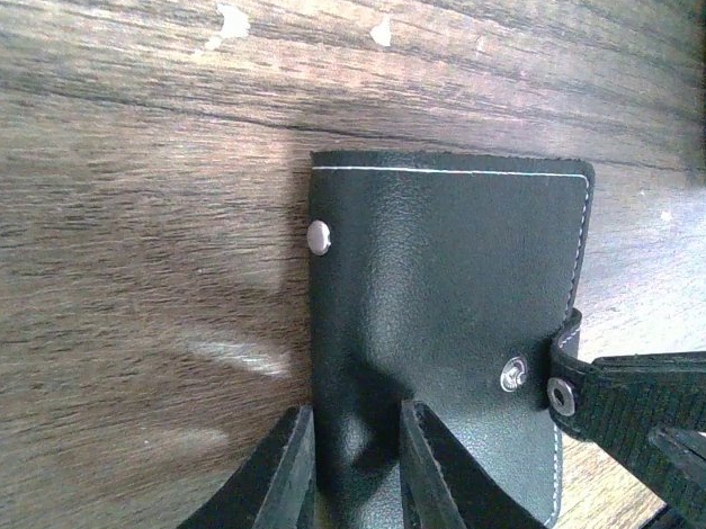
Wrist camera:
Query: the depth at point (246, 122) in cm? Round it.
Result: 8 centimeters
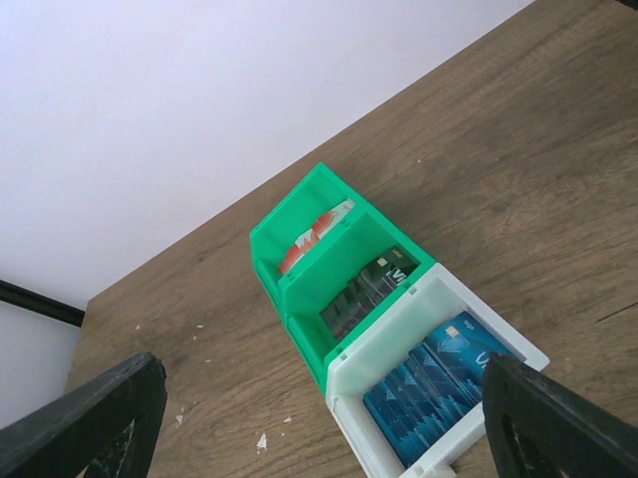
Query: the depth at point (521, 463) in cm? Round it.
Result: 8 centimeters
